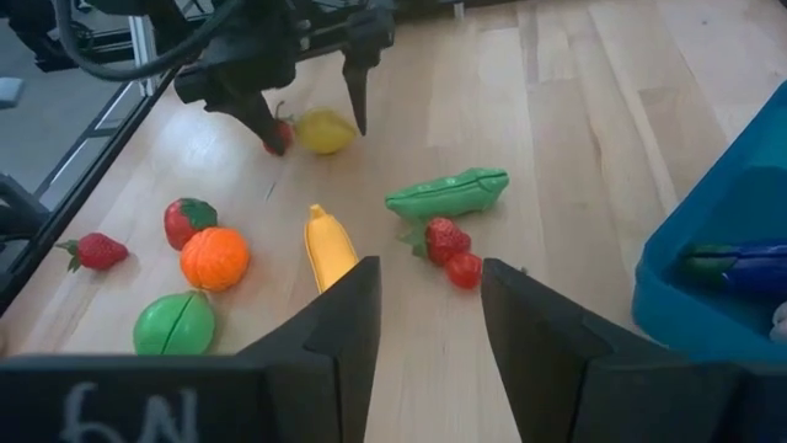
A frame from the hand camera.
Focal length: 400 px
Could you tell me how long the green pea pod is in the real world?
Around 8.7 cm, longest side.
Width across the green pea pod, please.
The green pea pod: about 3.0 cm.
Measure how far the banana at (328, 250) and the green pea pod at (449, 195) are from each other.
It's about 9.8 cm.
